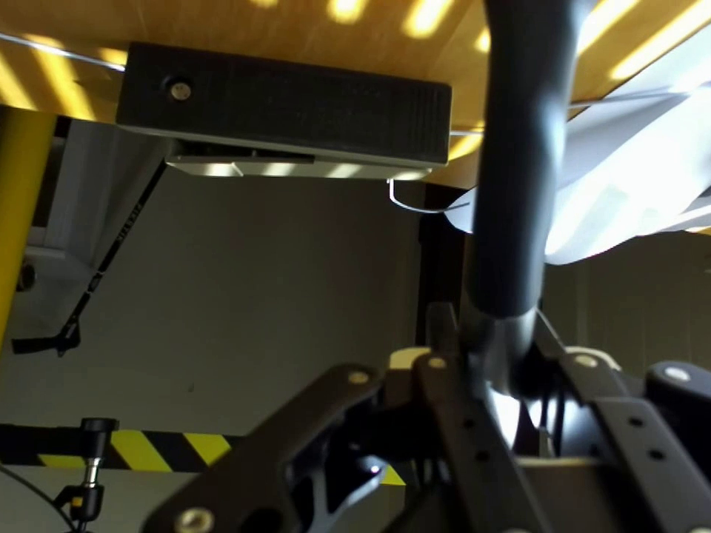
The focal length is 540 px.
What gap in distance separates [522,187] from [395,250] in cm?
175.5

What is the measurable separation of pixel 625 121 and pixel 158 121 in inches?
8.40

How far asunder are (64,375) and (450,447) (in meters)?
1.69

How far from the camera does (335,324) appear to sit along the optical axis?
5.744ft

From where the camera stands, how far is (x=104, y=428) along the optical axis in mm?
562

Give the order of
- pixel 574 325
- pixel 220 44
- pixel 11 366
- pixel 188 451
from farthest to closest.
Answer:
pixel 11 366
pixel 574 325
pixel 188 451
pixel 220 44

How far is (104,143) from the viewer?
57.29 inches

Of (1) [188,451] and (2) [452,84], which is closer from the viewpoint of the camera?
(2) [452,84]

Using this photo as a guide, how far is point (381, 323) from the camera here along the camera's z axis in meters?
1.79

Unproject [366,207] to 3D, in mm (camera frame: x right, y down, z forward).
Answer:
(41, -202, 1867)

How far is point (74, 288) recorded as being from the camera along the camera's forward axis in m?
1.52

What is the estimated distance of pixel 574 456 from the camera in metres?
0.11

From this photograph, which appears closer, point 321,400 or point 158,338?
point 321,400

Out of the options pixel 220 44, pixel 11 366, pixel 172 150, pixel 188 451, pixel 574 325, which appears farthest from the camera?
pixel 11 366

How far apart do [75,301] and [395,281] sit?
94.4 centimetres

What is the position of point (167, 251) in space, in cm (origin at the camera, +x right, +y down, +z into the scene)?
(-56.3, -4.5, 167.3)

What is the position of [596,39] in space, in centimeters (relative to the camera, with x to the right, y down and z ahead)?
(9.4, -8.8, 20.7)

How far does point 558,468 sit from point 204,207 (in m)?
1.73

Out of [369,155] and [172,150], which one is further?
[172,150]

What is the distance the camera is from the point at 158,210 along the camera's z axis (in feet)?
5.55

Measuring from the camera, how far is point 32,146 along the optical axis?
0.82 metres

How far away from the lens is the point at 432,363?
0.13 meters

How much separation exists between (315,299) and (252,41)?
5.036 ft
